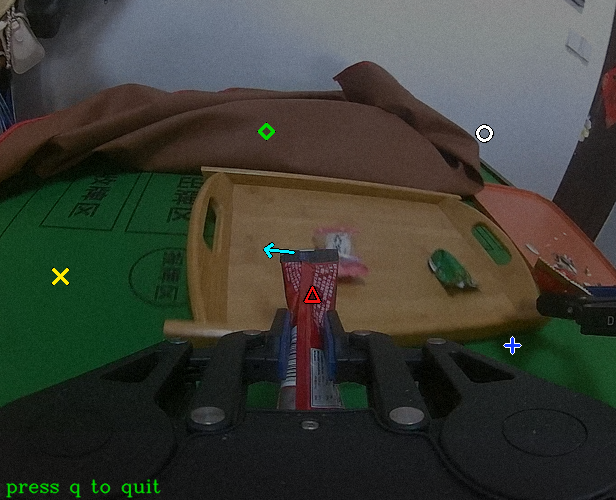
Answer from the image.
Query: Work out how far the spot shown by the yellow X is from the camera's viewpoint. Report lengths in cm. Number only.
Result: 24.9
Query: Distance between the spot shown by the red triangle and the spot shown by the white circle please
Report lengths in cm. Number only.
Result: 117.0
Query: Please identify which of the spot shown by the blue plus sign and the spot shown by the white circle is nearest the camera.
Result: spot shown by the blue plus sign
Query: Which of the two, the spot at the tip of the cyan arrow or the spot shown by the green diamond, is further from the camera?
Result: spot shown by the green diamond
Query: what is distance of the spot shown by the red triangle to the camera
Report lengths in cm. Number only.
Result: 16.2
